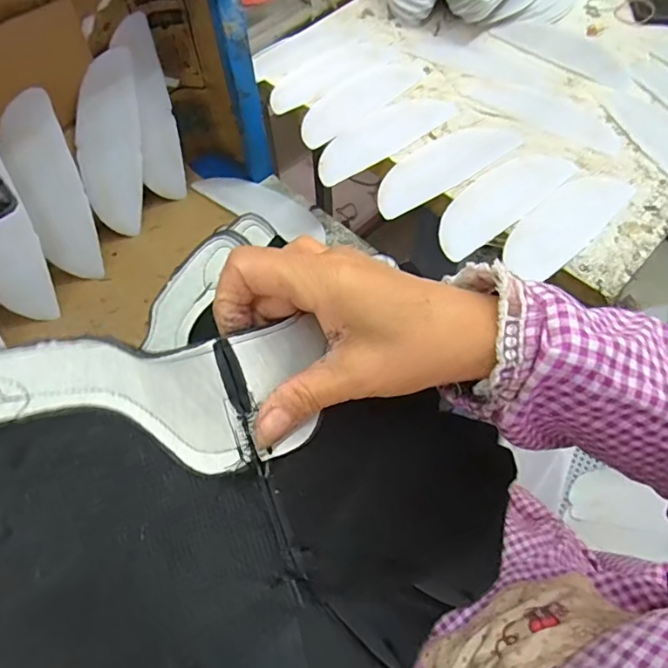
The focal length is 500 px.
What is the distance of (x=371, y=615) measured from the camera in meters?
0.243

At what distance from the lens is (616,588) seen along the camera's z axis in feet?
1.337

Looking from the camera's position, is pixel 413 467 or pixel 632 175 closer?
pixel 413 467

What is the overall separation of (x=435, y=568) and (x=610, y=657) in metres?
0.094

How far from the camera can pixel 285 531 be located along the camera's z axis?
234 millimetres

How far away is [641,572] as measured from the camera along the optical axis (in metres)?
0.471

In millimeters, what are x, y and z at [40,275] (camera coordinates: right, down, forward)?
(-308, -62, 530)

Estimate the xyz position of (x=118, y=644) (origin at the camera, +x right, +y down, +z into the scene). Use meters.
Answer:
(-0.090, 0.130, 0.210)

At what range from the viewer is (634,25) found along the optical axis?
0.707 m

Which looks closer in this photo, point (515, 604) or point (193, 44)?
point (515, 604)

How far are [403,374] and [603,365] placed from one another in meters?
0.092

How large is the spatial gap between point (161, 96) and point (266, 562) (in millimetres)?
536

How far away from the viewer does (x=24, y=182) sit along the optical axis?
0.500 metres

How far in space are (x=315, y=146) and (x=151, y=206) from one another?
0.222 m

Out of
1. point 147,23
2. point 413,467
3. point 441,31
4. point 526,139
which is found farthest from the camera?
point 441,31

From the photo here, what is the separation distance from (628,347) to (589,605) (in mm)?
244

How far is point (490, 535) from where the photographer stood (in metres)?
0.350

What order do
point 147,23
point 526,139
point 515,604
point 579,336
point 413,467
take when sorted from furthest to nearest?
point 526,139, point 147,23, point 515,604, point 413,467, point 579,336

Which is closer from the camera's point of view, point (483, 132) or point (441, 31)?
point (483, 132)

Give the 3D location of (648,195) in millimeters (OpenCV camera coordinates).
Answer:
(342, -150, 549)

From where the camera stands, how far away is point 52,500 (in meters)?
0.235

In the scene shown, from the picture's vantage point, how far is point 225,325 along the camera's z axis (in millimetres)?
228

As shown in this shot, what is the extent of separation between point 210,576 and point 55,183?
455mm
